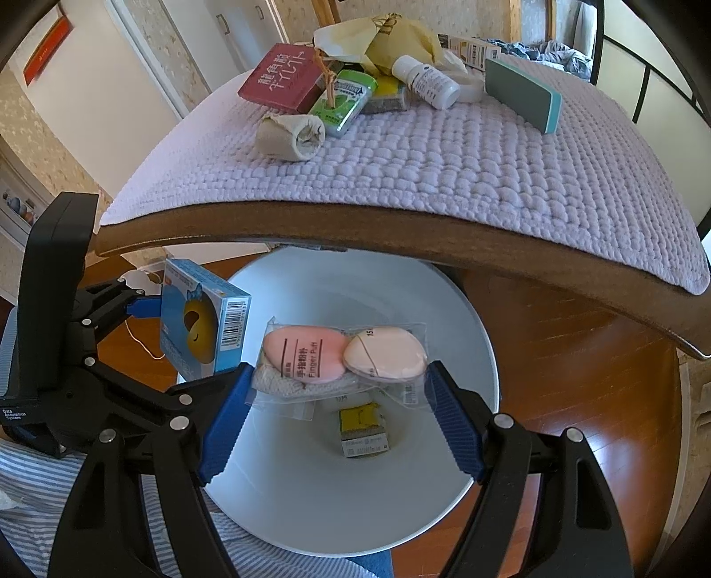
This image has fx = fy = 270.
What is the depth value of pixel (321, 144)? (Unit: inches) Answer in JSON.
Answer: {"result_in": 6.7}
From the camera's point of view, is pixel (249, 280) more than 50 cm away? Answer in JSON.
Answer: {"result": false}
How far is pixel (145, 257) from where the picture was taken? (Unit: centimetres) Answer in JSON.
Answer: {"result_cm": 122.1}
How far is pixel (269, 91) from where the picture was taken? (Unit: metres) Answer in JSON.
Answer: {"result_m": 0.195}
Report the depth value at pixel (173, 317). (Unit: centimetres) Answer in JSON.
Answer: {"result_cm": 16.2}
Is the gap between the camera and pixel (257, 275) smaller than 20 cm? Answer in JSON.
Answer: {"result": false}
